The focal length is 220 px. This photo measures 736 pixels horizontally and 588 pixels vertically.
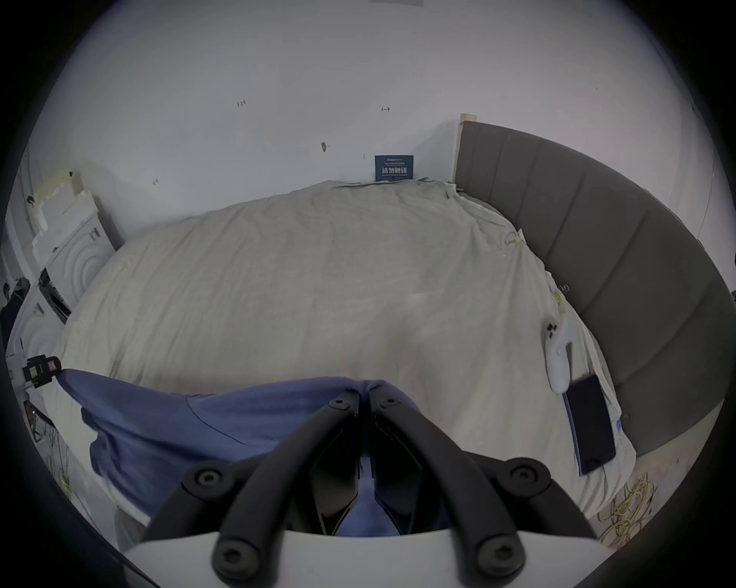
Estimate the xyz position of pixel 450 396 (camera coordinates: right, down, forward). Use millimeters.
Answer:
(112, 138, 261)

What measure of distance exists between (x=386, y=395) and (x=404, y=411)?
1.6 cm

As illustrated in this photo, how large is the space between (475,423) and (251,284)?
1.575ft

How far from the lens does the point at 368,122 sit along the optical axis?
730 millimetres

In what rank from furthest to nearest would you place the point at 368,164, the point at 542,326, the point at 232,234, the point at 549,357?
the point at 368,164 > the point at 232,234 > the point at 542,326 > the point at 549,357

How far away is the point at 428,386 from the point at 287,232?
1.701ft

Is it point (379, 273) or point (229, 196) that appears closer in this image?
point (379, 273)

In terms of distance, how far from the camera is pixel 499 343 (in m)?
0.30

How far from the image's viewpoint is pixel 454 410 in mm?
248

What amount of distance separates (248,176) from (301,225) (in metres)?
0.56

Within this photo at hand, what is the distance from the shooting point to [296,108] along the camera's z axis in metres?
0.65

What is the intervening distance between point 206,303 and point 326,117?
83.5cm

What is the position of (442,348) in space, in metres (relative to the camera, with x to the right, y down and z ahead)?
(0.111, 0.081, 0.310)

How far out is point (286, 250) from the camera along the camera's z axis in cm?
50.4

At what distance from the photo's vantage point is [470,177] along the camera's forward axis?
69.2cm

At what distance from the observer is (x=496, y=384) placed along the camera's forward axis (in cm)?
26.1

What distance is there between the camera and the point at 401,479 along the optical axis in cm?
6.4

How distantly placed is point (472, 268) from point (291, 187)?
2.876 feet

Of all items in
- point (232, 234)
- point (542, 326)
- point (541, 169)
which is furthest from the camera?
point (232, 234)

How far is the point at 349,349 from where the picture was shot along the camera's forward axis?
0.32 metres

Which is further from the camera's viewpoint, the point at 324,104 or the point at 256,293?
the point at 324,104

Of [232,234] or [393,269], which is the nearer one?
[393,269]

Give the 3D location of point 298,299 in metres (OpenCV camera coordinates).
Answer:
(-0.129, 0.008, 0.392)
